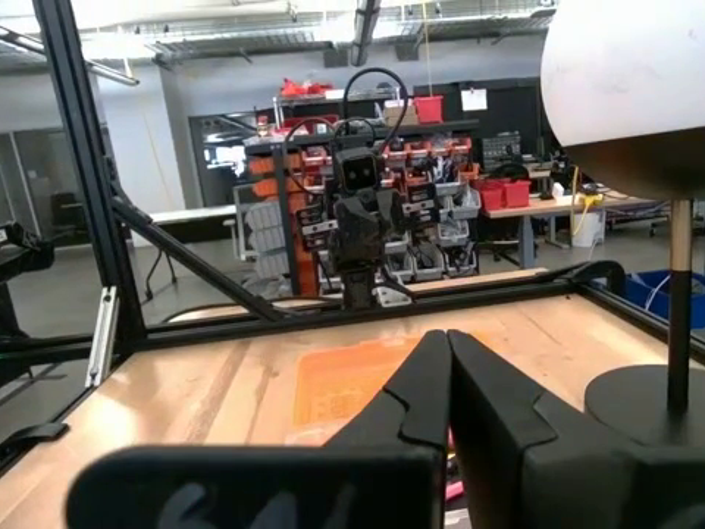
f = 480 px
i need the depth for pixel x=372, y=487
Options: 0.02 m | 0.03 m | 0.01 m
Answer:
0.03 m
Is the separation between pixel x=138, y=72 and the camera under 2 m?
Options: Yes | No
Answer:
No
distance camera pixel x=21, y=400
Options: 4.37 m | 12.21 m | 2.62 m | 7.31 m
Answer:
2.62 m
